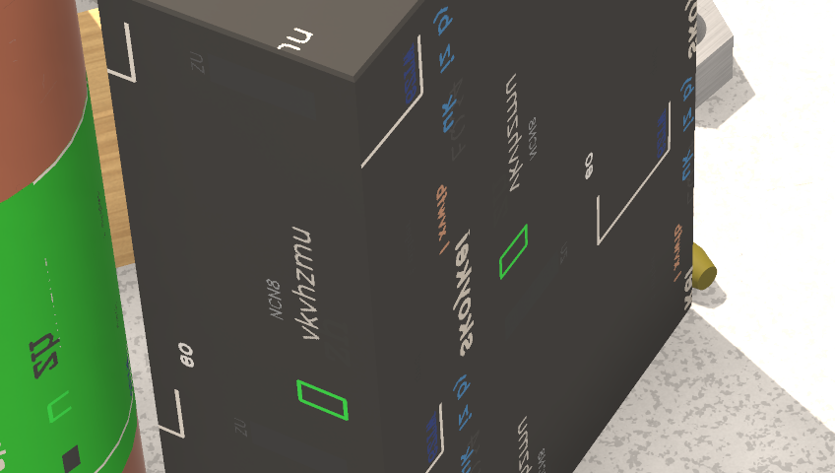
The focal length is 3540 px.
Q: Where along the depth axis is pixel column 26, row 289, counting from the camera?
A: 0.815 m.
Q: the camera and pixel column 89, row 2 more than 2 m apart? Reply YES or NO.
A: NO.
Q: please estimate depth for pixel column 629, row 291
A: 0.923 m.
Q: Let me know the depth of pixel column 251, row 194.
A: 0.772 m.
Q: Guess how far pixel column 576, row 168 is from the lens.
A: 0.858 m.
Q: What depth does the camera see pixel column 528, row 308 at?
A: 0.862 m.
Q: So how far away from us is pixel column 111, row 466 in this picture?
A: 0.881 m.
